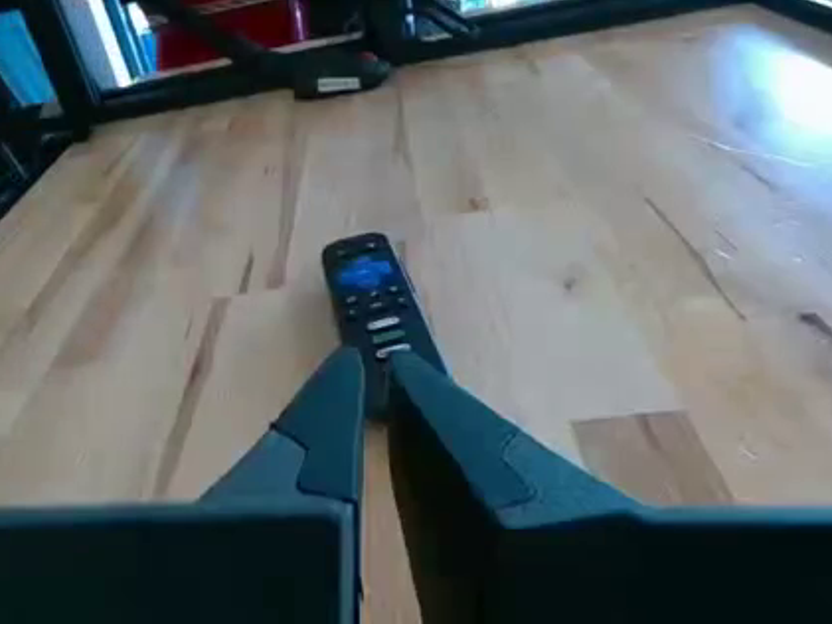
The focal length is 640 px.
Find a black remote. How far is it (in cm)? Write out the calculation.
Position in the image: (380, 320)
Opposite edges: (340, 335), (418, 307)
Size in pixels = sqrt((418 - 340)**2 + (335 - 307)**2) = 83 px
True size ~ 4.0 cm
Distance = focal length * true size / size in pixels = 640 * 4.0 / 83 = 30.8 cm
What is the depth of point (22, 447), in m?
0.310
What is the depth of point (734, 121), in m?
0.435
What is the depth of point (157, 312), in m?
0.386
